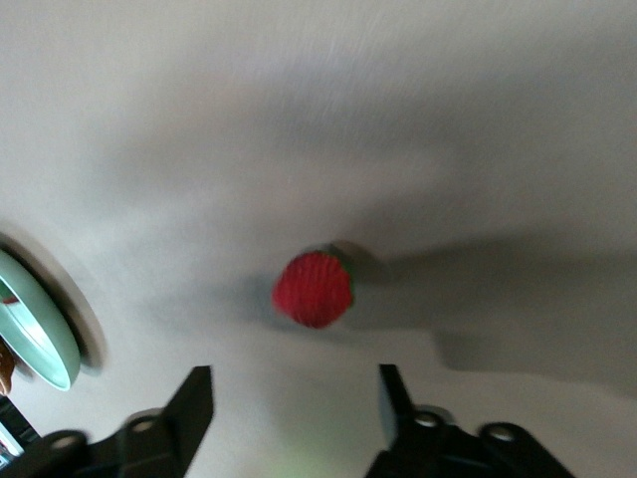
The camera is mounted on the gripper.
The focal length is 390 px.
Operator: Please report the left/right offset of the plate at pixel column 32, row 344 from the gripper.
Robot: That's 32.0 cm to the left.
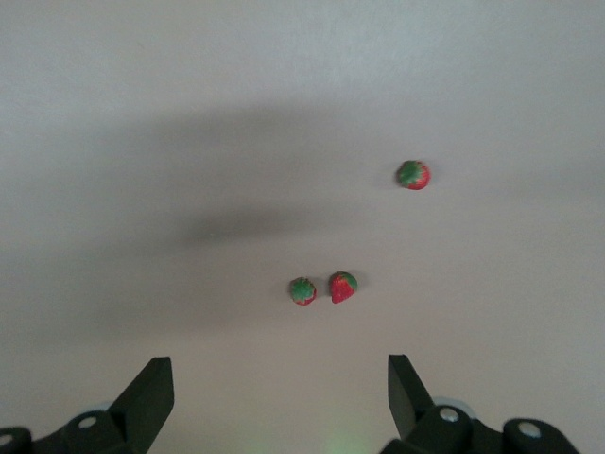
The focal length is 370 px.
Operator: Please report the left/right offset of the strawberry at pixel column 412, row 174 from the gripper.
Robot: That's 13.1 cm to the right.
